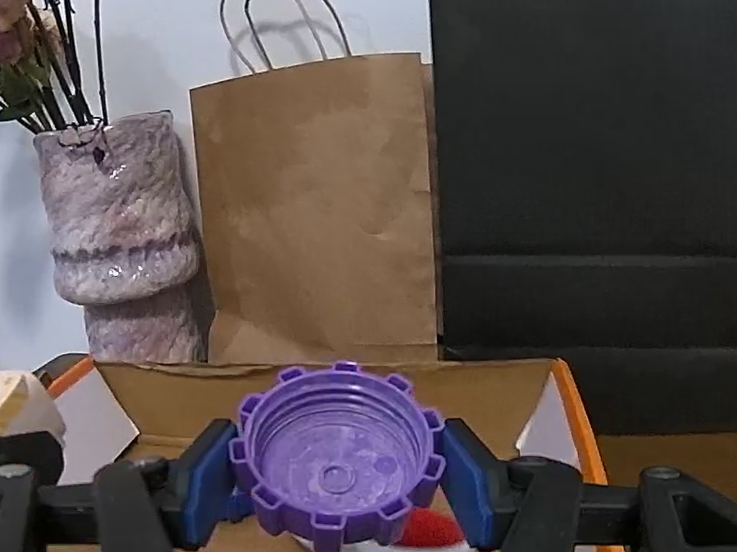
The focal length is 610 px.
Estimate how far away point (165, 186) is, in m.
0.484
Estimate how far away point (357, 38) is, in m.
0.477
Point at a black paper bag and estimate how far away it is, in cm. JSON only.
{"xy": [621, 106], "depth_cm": 33.8}
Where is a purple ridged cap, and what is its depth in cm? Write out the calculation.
Location: (334, 457)
Endpoints: (233, 469), (439, 447)
Span in pixels = sqrt((439 - 233)**2 + (469 - 447)**2) = 207 px
Real span ~ 4.5 cm
Distance = focal length * real span / span in pixels = 610 * 4.5 / 207 = 13.3 cm
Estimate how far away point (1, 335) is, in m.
0.712
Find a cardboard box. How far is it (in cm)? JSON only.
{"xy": [525, 405], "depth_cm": 36.8}
